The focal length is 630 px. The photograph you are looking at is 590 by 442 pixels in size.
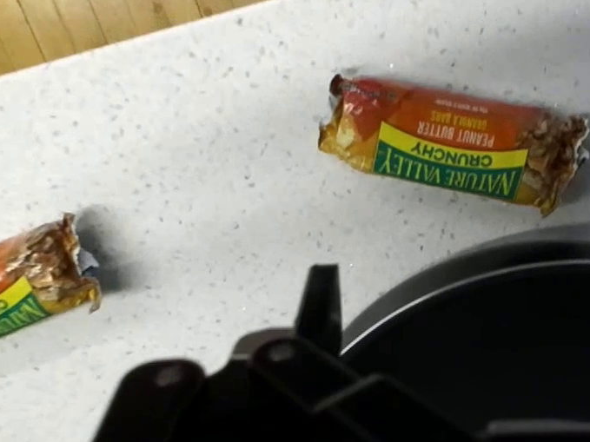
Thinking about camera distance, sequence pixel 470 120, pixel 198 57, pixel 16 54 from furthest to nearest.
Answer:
1. pixel 16 54
2. pixel 198 57
3. pixel 470 120

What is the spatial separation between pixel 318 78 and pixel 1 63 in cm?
109.6

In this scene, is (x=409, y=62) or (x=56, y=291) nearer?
(x=409, y=62)

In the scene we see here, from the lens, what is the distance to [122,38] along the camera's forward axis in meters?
1.181

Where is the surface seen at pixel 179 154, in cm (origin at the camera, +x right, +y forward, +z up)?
(-5.4, 31.4, 3.2)

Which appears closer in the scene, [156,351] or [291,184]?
[291,184]

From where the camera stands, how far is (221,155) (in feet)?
1.024

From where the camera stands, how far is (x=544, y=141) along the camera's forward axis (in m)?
0.266

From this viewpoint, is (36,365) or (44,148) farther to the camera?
(36,365)

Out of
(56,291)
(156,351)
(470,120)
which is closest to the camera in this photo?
(470,120)

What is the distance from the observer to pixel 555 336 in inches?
12.70

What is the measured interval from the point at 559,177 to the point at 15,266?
253 mm

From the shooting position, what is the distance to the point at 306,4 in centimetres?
28.1

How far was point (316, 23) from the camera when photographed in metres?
0.284

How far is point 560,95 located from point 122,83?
0.664 feet

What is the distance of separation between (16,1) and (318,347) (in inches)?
48.55

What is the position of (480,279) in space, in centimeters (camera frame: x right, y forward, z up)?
(7.8, 25.8, -2.5)

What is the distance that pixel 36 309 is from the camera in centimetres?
32.2

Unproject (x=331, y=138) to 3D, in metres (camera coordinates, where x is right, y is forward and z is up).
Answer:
(0.017, 0.284, 0.037)

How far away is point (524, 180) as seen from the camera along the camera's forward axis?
272 millimetres

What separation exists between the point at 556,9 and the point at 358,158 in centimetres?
11.1

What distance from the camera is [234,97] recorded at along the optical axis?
11.84 inches
